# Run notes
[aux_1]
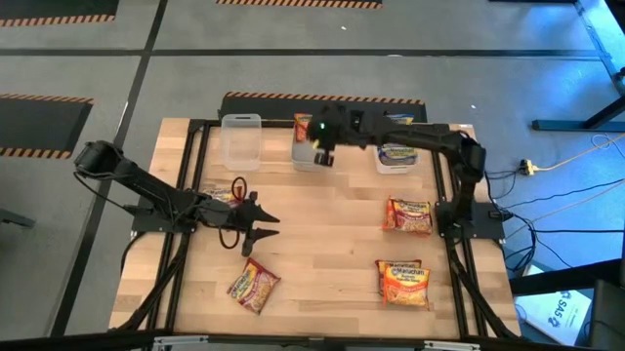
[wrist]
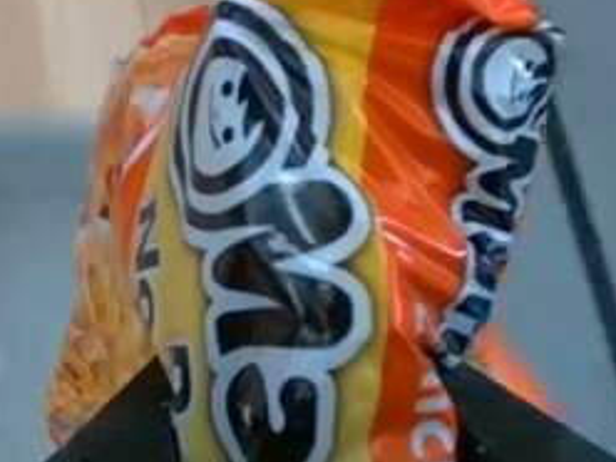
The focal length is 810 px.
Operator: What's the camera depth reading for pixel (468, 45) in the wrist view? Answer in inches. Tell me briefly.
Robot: I'd say 3.3 in.
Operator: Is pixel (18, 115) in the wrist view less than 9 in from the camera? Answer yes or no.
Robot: No
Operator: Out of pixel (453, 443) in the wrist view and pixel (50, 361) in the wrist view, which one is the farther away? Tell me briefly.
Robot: The more distant is pixel (50, 361) in the wrist view.
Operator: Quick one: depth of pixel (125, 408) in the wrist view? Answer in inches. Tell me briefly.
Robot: Pixel (125, 408) in the wrist view sits about 3.2 in away.
